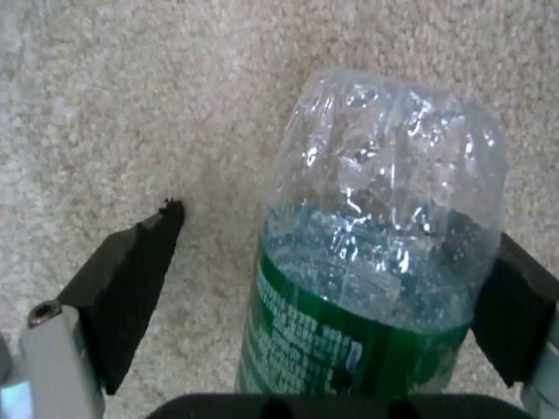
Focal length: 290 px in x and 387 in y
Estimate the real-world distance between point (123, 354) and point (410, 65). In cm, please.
13.2 centimeters
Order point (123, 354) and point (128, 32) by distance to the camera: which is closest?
point (123, 354)
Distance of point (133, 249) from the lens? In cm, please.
8.6 centimeters
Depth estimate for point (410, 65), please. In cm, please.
11.8 centimeters
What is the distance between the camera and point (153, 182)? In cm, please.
12.0 centimeters
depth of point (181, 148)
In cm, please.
11.8 centimeters
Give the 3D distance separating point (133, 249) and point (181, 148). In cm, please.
4.3 centimeters
